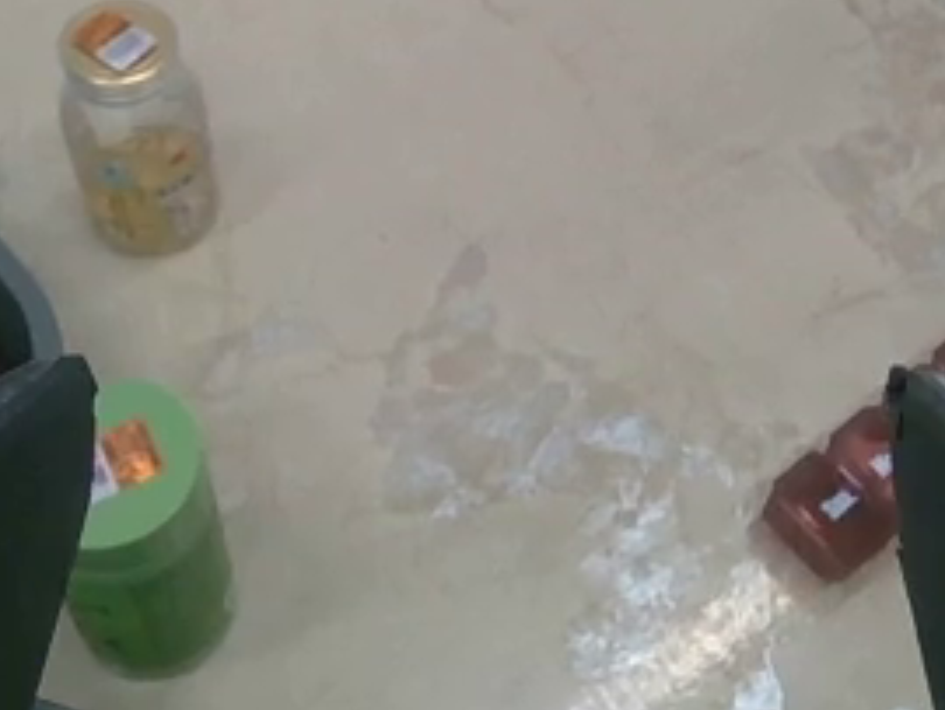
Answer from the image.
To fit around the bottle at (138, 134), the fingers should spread 4.7 cm.
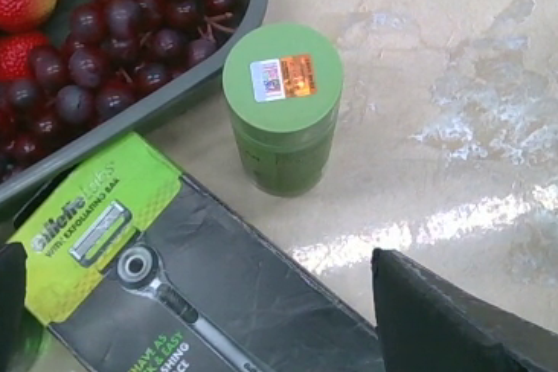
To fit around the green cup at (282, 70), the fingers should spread 4.3 cm.
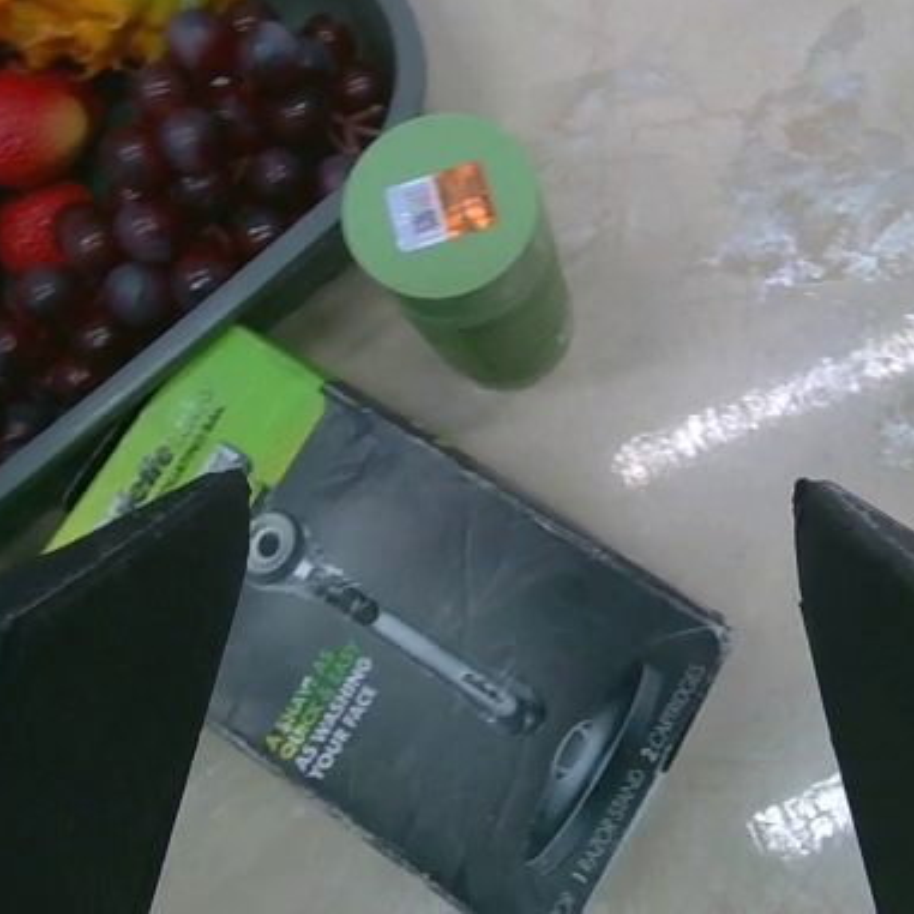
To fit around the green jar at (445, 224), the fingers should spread 4.4 cm.
